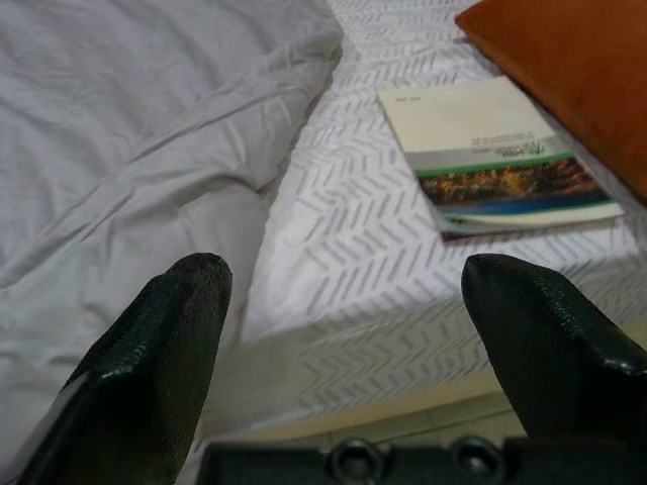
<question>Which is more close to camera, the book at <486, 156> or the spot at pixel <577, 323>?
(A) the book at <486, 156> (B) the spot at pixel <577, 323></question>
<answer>B</answer>
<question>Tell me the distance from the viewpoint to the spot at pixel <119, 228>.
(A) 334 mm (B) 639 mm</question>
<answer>A</answer>
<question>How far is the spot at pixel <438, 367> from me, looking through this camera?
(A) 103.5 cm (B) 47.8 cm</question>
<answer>B</answer>
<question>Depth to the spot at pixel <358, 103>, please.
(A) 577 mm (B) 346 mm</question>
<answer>A</answer>
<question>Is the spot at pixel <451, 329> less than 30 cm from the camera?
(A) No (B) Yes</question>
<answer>A</answer>
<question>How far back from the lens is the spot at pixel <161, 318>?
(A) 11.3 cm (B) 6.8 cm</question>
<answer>B</answer>
